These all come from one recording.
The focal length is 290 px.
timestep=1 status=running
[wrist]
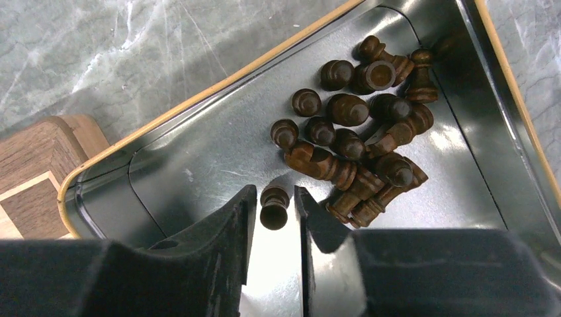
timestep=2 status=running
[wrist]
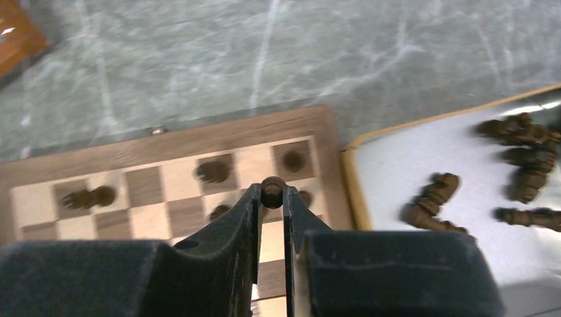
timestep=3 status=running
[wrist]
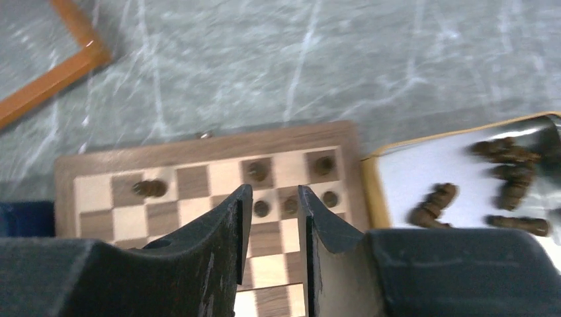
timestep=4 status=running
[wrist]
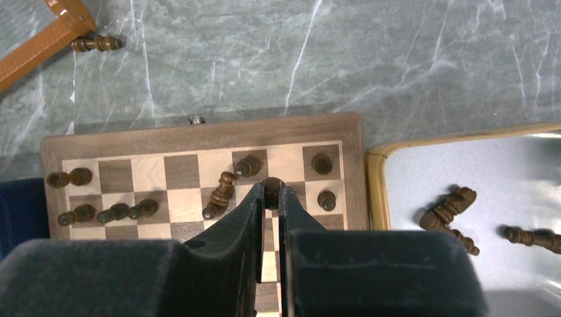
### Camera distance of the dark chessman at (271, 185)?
Close to 14.7 cm.

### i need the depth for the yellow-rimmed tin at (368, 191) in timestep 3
Close to 26.9 cm.

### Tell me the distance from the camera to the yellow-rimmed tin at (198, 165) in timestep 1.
The yellow-rimmed tin at (198, 165) in timestep 1 sits about 16.8 cm away.

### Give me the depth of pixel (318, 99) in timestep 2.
It's about 25.5 cm away.

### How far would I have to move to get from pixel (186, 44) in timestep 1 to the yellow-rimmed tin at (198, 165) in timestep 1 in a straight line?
6.8 cm

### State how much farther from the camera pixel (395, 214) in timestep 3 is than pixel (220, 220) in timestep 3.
Roughly 19.1 cm.

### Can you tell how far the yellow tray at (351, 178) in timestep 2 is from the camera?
Somewhere near 21.2 cm.

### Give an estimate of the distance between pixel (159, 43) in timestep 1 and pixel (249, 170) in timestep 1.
Looks like 8.6 cm.

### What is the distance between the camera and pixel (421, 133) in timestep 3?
It's 30.4 cm away.

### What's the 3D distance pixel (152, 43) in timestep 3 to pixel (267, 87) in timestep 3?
That's roughly 13.5 cm.

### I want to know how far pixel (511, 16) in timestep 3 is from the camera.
32.0 cm or so.

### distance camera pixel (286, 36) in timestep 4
Depth: 26.8 cm.

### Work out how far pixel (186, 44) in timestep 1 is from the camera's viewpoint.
15.8 cm or so.

